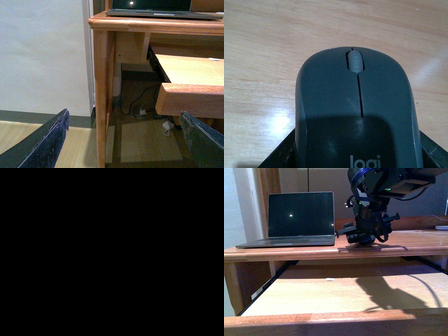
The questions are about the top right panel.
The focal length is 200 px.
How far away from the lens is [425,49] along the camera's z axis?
17.2 cm

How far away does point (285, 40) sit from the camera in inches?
5.76

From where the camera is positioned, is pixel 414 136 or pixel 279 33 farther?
pixel 279 33

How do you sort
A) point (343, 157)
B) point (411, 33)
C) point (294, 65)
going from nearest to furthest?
point (343, 157) < point (294, 65) < point (411, 33)

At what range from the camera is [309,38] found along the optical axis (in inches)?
5.98

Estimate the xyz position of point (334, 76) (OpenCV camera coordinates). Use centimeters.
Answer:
(-0.1, -0.3, 8.7)

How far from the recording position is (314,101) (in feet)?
0.263

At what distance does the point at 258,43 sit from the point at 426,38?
0.480 feet

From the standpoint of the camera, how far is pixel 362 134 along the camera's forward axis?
7.2cm

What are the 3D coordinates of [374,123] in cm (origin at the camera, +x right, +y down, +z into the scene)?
(1.5, 1.5, 7.5)

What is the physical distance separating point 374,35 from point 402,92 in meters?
0.093

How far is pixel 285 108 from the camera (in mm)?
120

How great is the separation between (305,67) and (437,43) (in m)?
0.141

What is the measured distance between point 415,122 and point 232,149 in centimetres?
9.4

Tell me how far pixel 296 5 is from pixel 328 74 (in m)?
0.106

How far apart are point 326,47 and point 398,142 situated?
0.321ft

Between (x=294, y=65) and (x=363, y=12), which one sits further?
(x=363, y=12)

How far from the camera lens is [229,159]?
0.332ft

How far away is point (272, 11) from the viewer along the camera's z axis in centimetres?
15.9

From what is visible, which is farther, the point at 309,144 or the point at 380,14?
the point at 380,14

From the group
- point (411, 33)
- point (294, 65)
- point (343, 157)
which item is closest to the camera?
point (343, 157)

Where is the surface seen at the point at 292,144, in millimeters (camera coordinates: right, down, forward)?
(-18, 25, 81)

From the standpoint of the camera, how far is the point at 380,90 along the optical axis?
8.4cm
